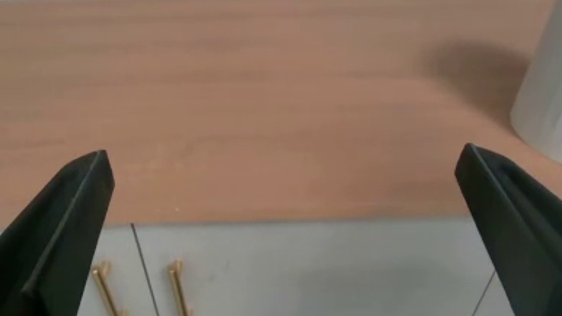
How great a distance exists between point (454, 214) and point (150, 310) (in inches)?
14.35

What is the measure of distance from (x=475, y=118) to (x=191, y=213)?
0.345 m

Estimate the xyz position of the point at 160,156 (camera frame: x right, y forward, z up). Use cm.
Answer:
(-12.8, 49.5, 0.1)

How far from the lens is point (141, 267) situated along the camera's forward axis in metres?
0.499

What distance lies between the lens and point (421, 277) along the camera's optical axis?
545mm

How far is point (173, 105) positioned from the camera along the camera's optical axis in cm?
57.6

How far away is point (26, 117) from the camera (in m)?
0.551

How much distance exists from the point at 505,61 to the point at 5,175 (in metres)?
0.645

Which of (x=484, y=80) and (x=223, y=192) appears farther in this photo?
(x=484, y=80)

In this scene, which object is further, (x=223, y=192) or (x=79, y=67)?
(x=79, y=67)

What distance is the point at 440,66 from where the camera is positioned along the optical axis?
0.668m

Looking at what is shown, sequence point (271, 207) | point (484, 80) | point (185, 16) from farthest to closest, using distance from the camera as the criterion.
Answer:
1. point (185, 16)
2. point (484, 80)
3. point (271, 207)

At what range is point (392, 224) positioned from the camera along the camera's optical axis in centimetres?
47.5

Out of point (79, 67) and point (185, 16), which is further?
point (185, 16)

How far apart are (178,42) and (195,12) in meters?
0.126

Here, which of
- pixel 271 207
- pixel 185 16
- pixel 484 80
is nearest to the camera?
pixel 271 207

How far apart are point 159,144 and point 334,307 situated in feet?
0.942

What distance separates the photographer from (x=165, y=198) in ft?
1.455

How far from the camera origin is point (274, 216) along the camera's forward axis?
1.451 ft

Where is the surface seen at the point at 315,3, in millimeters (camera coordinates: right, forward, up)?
(57, 857, 270)

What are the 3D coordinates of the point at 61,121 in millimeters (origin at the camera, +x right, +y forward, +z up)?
(-259, 546, 43)

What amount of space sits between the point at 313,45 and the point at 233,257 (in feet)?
1.184

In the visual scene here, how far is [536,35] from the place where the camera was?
2.466 ft
